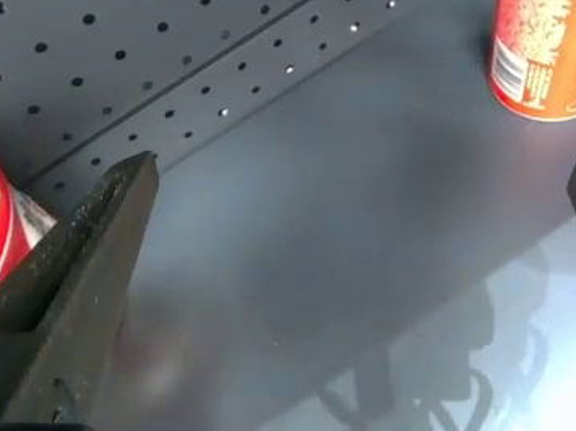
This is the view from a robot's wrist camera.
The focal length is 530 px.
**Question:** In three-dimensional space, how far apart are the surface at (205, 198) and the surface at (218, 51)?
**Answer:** approx. 0.085 meters

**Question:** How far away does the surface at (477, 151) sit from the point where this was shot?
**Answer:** approx. 0.287 meters

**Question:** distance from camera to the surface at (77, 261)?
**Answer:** approx. 0.093 meters

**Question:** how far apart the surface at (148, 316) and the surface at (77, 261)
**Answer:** approx. 0.212 meters

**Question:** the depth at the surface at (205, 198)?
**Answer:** approx. 0.316 meters

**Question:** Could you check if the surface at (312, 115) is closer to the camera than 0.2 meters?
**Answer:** no

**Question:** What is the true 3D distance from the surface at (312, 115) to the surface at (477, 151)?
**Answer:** approx. 0.100 meters

